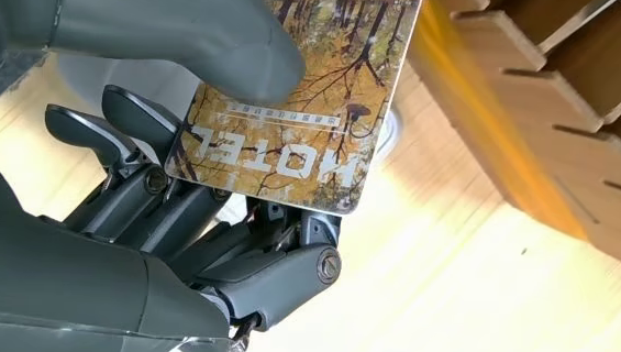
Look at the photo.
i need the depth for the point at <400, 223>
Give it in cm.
about 25.6 cm
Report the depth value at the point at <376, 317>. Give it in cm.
about 26.2 cm
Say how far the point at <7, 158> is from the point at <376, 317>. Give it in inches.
about 7.7 in
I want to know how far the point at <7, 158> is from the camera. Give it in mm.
about 194 mm
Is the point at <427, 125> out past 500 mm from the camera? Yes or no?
no
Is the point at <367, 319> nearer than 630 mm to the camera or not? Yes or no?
yes
